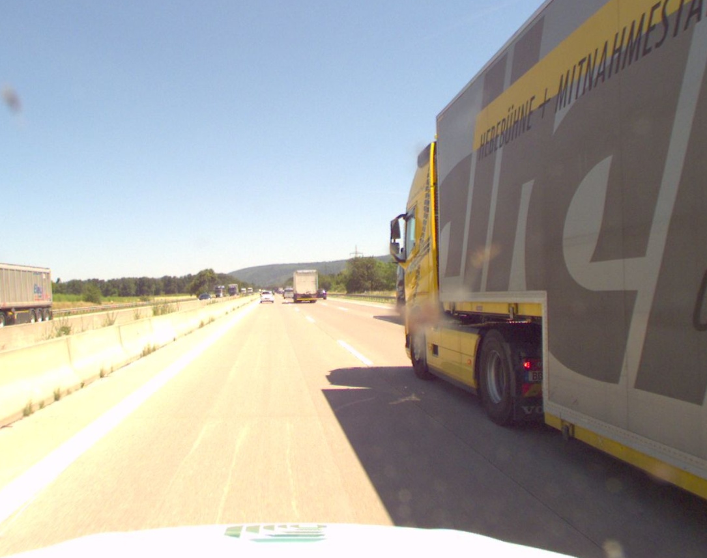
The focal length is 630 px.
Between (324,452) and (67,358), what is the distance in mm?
5773

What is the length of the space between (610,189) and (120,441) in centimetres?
495

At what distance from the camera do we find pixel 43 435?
6372mm

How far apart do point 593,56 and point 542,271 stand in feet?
6.06

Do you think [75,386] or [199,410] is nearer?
[199,410]

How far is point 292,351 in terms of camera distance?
51.1 feet

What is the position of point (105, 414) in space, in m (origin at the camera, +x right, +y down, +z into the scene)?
(-3.14, 1.68, 7.54)

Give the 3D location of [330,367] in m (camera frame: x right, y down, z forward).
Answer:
(-0.57, 1.70, 12.28)

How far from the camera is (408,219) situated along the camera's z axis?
10.8 metres

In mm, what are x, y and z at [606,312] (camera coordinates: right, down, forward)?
(1791, 246, 4935)

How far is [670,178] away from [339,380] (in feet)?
23.1

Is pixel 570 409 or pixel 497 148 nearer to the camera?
pixel 570 409

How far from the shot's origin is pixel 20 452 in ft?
18.3

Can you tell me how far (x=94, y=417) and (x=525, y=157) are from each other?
565cm

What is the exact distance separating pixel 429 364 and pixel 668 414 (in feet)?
19.8

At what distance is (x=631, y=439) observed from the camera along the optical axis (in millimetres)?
4687

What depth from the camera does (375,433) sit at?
6.67m

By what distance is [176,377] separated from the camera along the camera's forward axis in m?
10.8

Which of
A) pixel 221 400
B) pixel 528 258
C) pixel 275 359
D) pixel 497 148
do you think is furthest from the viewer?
pixel 275 359

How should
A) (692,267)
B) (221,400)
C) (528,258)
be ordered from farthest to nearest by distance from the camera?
1. (221,400)
2. (528,258)
3. (692,267)

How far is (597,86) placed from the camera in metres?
5.07

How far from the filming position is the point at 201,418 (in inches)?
290

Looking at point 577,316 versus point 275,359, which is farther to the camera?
point 275,359
